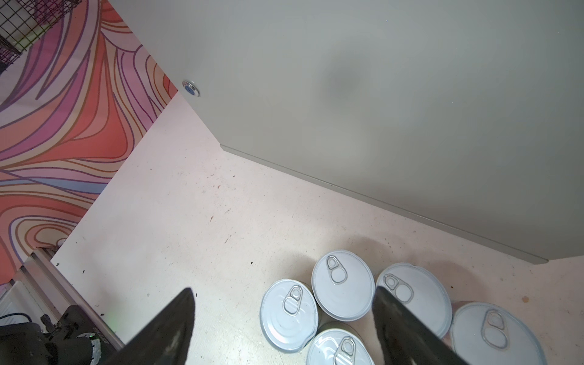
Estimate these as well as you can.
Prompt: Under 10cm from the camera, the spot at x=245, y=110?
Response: no

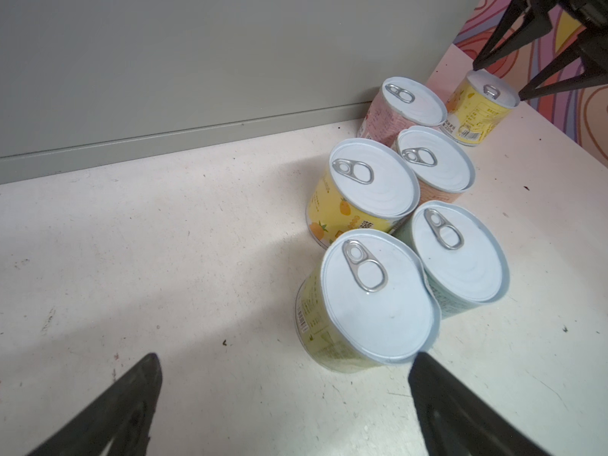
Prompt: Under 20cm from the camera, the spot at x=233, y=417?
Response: yes

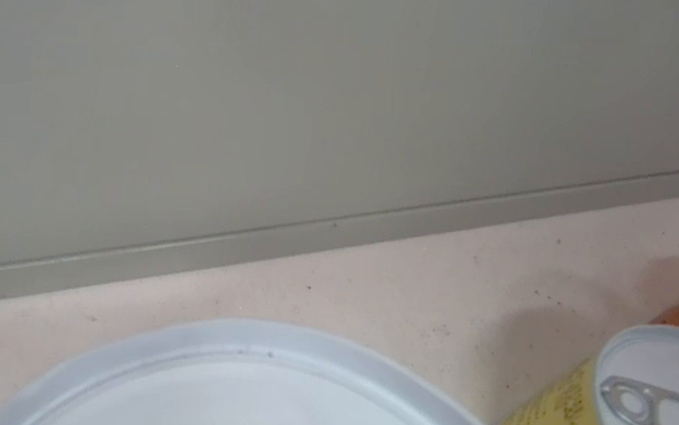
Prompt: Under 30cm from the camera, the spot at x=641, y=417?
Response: yes

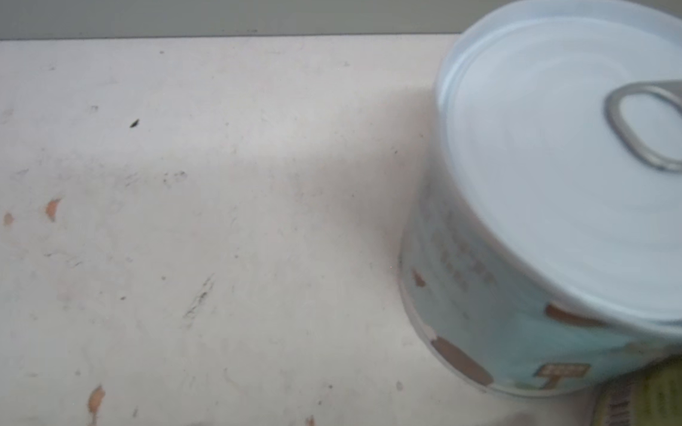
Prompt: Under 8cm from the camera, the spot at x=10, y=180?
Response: no

